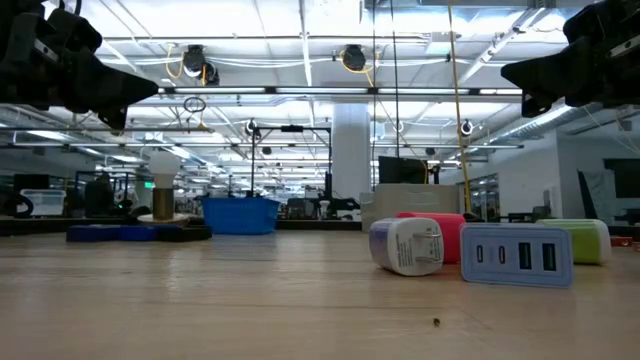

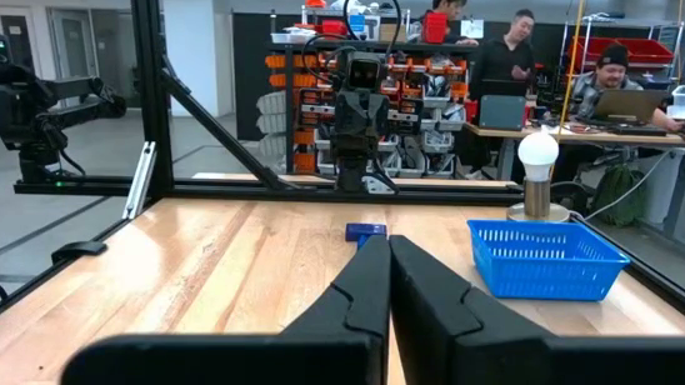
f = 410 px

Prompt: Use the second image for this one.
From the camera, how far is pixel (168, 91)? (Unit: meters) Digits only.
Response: 0.7

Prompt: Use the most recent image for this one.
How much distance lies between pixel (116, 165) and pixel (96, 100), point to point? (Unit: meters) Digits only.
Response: 2.6

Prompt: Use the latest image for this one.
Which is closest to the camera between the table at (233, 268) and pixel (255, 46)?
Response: table at (233, 268)

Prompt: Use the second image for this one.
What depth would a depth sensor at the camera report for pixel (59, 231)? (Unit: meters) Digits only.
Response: 2.6

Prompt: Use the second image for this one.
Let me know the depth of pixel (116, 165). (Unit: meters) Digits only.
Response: 3.2

